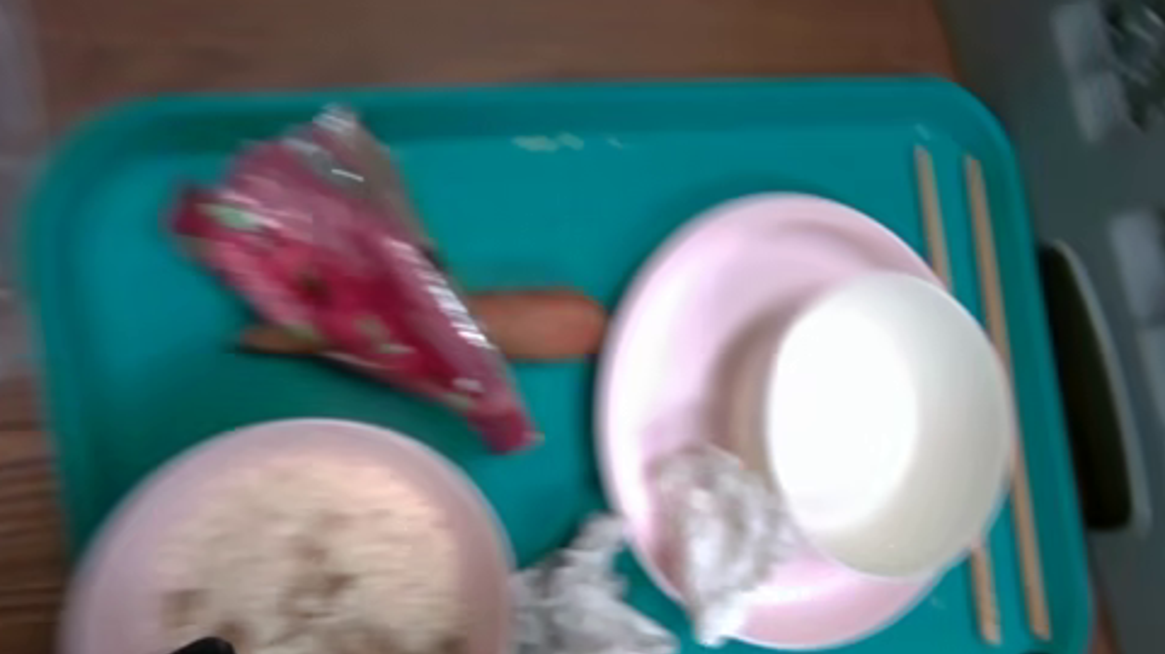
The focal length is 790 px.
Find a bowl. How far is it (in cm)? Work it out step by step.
Position in the image: (890, 410)
Edge pixels: (812, 301), (965, 548)
Apparent size = sqrt((965 - 812)^2 + (548 - 301)^2) = 291 px
Real size ≈ 12.0 cm
Distance from the camera = focal length * real size / apparent size = 790 * 12.0 / 291 = 32.6 cm
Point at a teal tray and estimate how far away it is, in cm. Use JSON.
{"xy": [560, 173], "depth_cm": 31.2}
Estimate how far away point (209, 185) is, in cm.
25.1
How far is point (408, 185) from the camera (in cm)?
28.9
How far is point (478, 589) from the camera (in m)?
0.261
